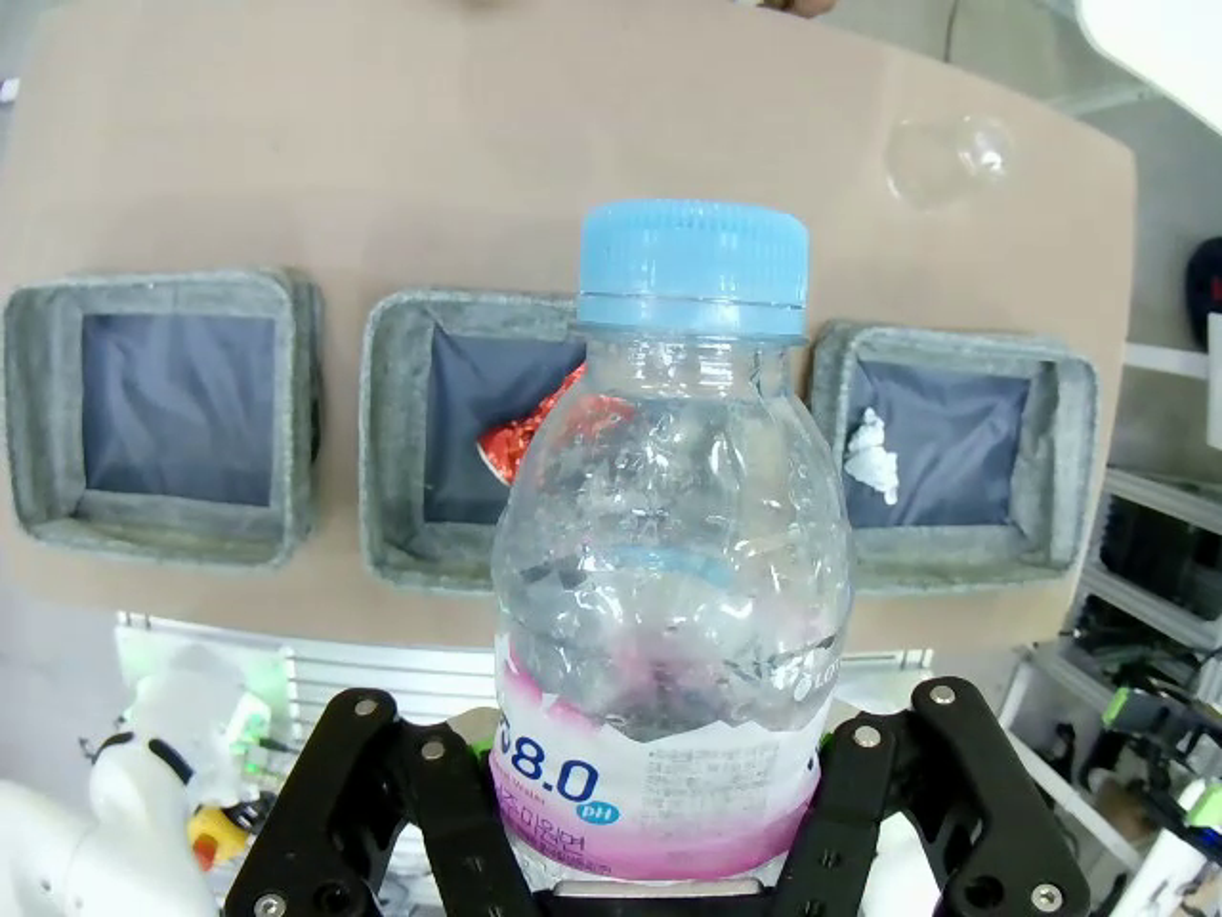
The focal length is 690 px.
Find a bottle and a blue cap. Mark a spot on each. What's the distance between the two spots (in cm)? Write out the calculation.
Bottle: at (673, 545), depth ≈ 8.8 cm
Blue cap: at (669, 266), depth ≈ 8.7 cm
Gap in the image plane ≈ 3.6 cm
Depth gap = 8.8 − 8.7 = 0.1 cm
Straight-line distance = √(gap in the image plane² + depth gap²) = √(3.6² + 0.1²) = 3.6 cm
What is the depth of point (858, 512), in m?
0.620
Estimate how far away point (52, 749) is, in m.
1.496
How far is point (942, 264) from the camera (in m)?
0.585
